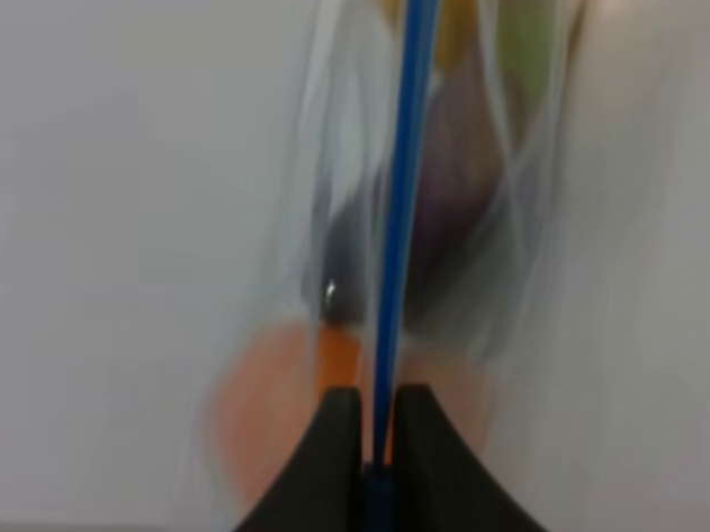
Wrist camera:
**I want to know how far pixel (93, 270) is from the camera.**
37.7 cm

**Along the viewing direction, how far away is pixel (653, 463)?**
19.4 cm

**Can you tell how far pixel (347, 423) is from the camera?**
10.4 cm

